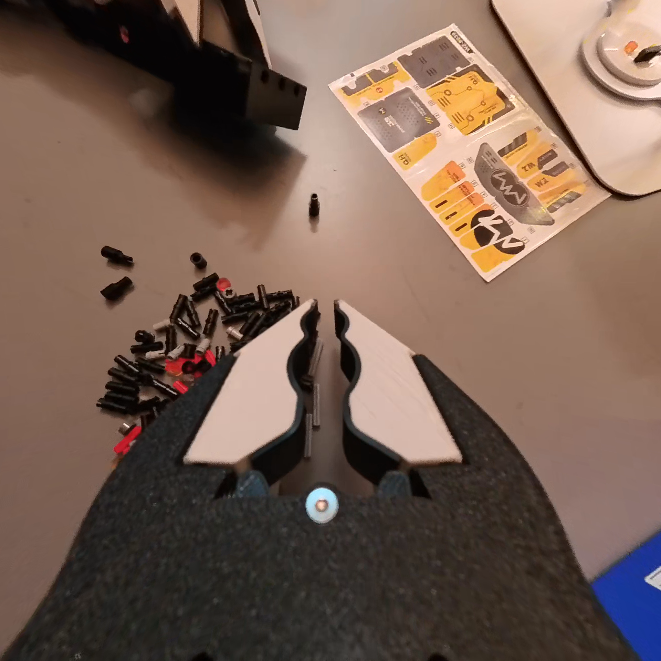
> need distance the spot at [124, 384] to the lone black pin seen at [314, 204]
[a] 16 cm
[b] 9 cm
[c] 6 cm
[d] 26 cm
a
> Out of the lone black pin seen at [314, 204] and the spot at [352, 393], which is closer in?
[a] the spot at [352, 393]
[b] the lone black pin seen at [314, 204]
a
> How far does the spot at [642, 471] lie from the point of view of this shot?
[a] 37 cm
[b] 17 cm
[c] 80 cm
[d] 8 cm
b
